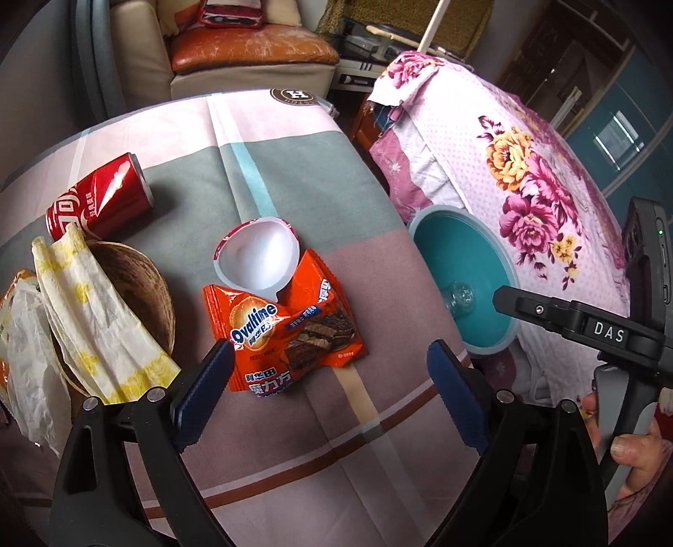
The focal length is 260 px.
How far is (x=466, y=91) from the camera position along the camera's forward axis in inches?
15.85

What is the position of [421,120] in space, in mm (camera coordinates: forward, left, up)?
(508, -219, 365)

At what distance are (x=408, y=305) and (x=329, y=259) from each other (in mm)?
77

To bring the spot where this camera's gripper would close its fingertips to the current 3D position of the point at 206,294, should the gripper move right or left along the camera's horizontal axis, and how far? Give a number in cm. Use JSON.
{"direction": "left", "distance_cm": 7.4}

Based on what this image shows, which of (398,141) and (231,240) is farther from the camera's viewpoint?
(398,141)

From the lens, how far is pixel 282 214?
8.53 inches

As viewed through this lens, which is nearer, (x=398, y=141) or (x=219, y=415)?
(x=219, y=415)

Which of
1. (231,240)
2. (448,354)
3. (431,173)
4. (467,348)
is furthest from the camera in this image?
(431,173)

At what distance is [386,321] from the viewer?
200 millimetres

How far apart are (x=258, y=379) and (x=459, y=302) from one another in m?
0.400

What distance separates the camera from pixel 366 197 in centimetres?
25.1

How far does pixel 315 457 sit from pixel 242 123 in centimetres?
34.0

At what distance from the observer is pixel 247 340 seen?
0.458 ft

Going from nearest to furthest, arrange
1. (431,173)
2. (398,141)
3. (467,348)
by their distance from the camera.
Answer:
(467,348), (431,173), (398,141)

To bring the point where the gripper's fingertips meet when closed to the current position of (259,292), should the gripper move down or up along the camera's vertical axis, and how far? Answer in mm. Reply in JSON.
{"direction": "up", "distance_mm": 23}

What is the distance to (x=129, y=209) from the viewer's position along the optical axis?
153mm

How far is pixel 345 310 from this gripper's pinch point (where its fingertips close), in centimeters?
3.1

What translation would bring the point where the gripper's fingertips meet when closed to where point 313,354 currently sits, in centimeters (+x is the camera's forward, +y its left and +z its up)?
(2.0, 0.9, -1.4)

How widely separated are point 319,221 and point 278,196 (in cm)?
4.4

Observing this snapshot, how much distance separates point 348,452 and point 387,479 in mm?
41

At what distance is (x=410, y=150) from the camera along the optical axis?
0.585 metres

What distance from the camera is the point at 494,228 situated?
0.442 m

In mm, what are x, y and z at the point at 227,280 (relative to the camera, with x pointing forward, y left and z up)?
(150, 62, -4)

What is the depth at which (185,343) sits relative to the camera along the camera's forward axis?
15.3cm

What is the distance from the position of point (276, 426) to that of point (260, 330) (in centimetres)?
7.0

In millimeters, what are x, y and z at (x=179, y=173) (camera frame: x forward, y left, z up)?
(208, 146, 98)

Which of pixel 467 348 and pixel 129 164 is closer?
pixel 129 164
